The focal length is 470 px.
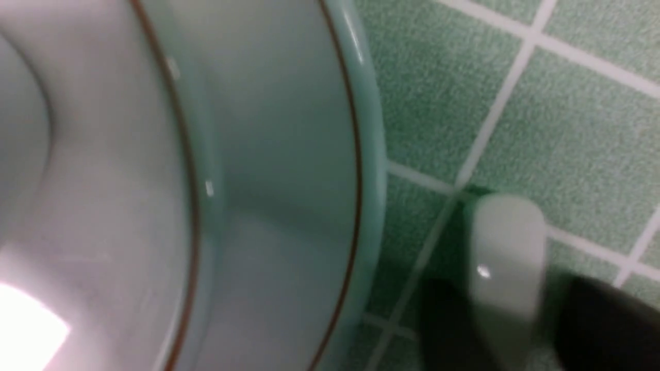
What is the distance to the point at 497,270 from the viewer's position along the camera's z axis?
0.11 metres

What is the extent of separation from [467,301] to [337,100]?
55 millimetres

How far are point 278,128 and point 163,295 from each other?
0.05 m

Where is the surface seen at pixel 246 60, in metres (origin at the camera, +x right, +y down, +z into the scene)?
(-0.021, -0.030, 0.105)

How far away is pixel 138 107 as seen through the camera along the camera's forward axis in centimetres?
10.5

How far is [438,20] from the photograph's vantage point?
0.353 feet

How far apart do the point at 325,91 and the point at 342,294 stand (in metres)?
0.05

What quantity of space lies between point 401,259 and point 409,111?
0.04 meters

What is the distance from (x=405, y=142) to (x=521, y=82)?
30mm

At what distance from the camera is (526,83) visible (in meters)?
0.11

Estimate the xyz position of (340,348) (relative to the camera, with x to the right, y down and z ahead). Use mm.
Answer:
(0, 41, 124)

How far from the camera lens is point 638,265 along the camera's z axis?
12.1cm

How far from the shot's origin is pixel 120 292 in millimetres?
114

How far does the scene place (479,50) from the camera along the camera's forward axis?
0.11m

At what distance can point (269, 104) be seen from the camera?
10.7 cm

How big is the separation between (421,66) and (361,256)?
48 mm

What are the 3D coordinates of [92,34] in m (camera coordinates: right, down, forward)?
(-0.053, -0.034, 0.101)

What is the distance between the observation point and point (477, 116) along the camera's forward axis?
113mm
